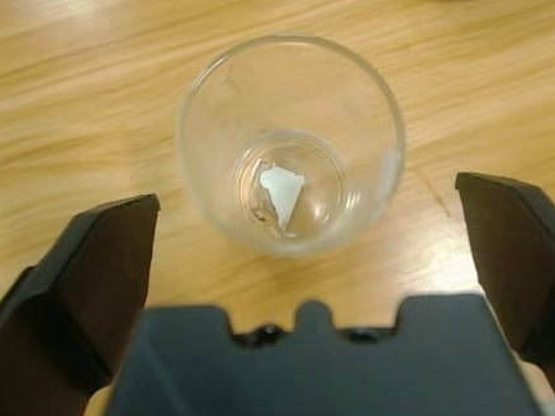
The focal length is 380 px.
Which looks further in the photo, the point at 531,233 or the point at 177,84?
the point at 177,84

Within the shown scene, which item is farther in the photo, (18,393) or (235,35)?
(235,35)

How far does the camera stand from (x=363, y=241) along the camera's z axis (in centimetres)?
19.8

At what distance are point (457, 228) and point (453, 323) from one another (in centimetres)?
16.3

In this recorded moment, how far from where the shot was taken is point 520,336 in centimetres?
8.2

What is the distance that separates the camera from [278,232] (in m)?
0.199

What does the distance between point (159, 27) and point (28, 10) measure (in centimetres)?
7.2

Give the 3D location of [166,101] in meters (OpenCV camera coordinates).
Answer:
(-0.059, -0.057, 0.212)

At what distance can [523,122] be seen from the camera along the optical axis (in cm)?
20.7

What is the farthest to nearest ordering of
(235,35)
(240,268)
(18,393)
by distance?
(235,35) → (240,268) → (18,393)

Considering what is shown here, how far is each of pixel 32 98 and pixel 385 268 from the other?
20.6 centimetres

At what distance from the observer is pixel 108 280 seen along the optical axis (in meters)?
0.094

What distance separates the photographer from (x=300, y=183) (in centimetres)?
20.1

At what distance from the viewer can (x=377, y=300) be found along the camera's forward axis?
19.3 centimetres

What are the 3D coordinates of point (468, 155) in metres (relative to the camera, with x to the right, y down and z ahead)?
(0.105, -0.029, 0.204)

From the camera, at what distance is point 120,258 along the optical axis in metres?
0.101

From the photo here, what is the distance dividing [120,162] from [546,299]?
19.5 centimetres

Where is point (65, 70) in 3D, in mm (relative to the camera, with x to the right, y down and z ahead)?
(-113, -73, 215)

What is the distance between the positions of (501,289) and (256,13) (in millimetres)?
194

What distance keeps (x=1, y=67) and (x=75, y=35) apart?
42mm

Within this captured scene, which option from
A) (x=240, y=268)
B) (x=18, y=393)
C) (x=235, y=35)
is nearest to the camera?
(x=18, y=393)

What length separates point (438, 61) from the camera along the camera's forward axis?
0.214 meters
